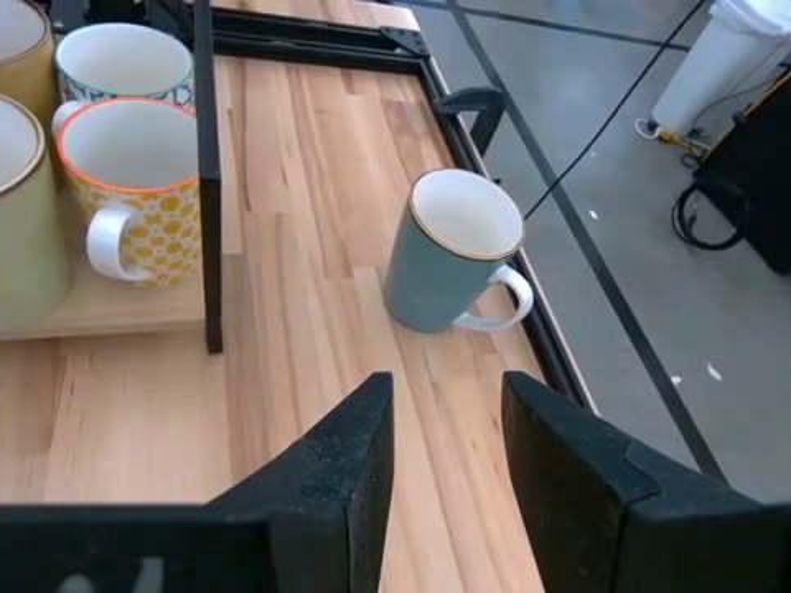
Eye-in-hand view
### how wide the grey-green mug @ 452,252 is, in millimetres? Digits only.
104

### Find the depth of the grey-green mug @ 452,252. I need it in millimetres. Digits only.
385

